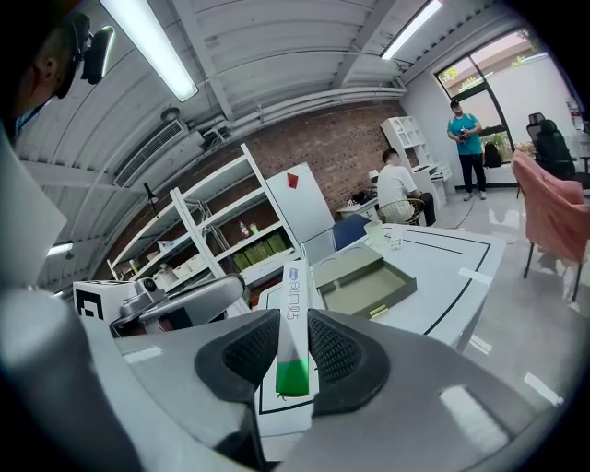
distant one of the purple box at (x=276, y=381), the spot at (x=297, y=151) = can't see any purple box
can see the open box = yes
